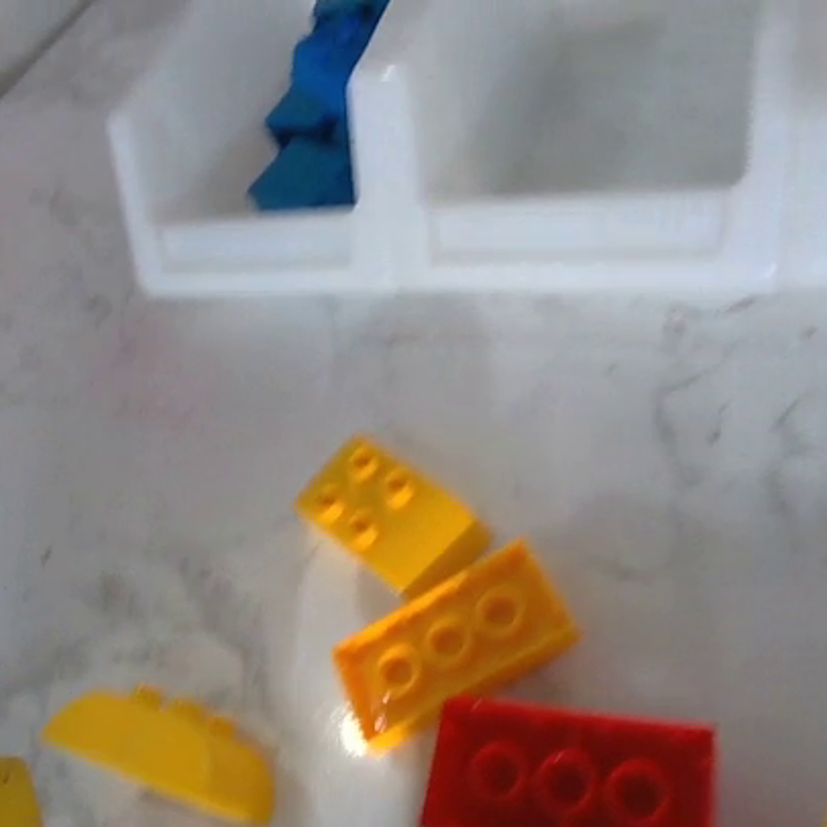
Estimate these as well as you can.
Which way must the camera pan, right or left, for the yellow block located at [176, 748] to arrive at the middle of the frame? -> left
If you cut the photo vertically between the yellow brick located at [493, 622] and the yellow block located at [176, 748], would the yellow block located at [176, 748] be on the left-hand piece? -> yes
